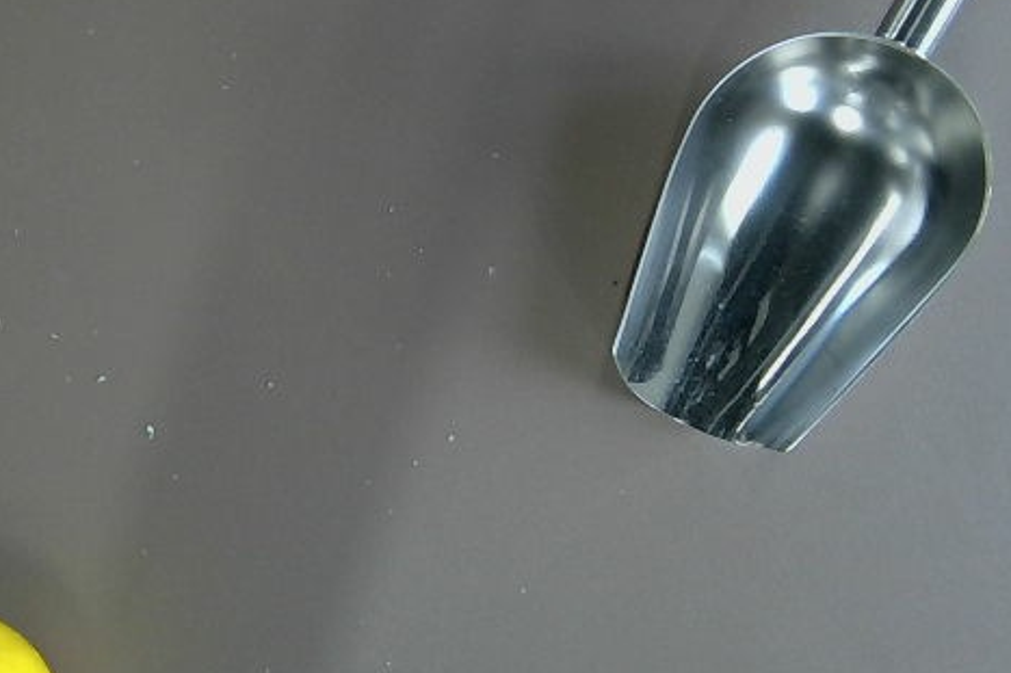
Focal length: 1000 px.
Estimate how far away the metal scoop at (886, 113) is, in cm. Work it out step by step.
True size ≈ 7.8 cm
Edge pixels: (799, 37), (986, 201)
Size in pixels = √((986 − 799)² + (201 − 37)²) = 249 px
Distance = focal length × true size ÷ size in pixels = 1000 × 7.8 ÷ 249 = 31.3 cm
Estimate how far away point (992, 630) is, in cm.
35.4
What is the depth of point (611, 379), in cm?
36.5
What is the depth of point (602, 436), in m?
0.365
